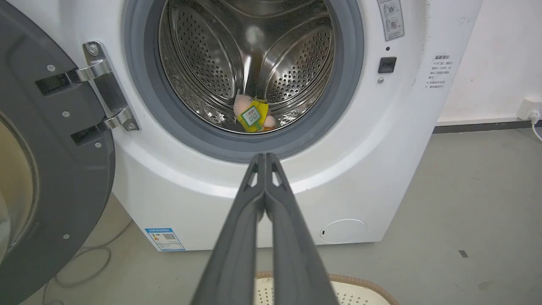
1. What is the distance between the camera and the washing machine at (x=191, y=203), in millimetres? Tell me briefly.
446 millimeters.
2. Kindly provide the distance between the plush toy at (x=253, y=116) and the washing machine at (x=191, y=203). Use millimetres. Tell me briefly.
~240 millimeters
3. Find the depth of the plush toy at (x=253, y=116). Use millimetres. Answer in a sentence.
The camera is 496 millimeters from the plush toy at (x=253, y=116).
